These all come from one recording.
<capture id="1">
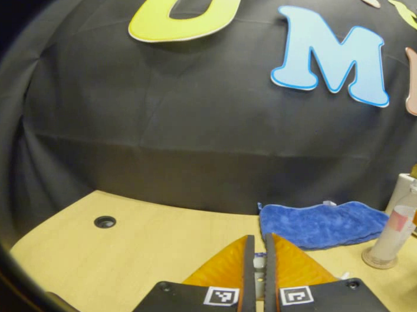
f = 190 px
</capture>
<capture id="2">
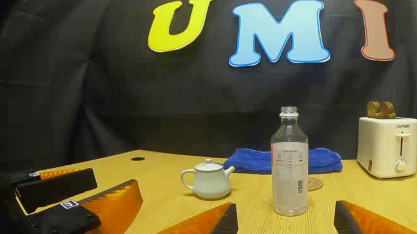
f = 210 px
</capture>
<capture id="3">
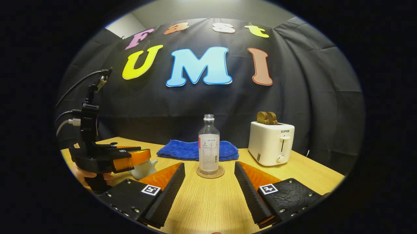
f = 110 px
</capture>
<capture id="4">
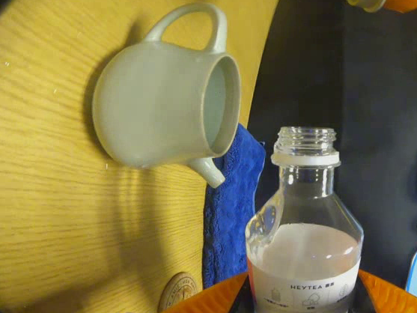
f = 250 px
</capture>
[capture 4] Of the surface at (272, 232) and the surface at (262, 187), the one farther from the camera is the surface at (262, 187).
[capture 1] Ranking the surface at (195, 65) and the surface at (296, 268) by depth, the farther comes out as the surface at (195, 65).
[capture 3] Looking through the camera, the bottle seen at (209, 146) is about 10.2 inches away.
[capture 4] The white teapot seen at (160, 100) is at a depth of 4.4 inches.
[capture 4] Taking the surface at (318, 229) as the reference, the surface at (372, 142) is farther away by 10.3 inches.
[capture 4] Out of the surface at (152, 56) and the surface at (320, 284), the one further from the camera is the surface at (152, 56).
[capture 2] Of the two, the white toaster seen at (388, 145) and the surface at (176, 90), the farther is the surface at (176, 90).
